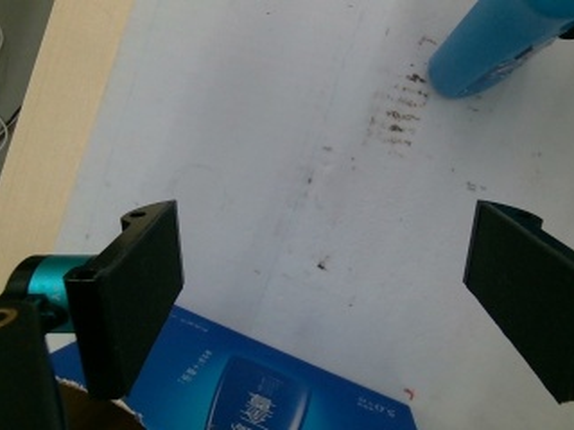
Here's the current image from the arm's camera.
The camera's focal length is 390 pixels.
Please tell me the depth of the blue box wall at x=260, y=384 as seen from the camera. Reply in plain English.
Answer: Around 28.4 cm.
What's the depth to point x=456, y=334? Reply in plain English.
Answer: Estimated at 33.5 cm.
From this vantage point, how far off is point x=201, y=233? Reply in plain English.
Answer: Roughly 35.8 cm from the viewpoint.
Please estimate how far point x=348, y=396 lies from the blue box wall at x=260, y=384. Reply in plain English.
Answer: Just about 8.2 cm.
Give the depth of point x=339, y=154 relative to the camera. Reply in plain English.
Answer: I'd say 34.1 cm.
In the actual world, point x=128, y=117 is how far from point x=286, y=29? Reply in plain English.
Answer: 16.5 cm
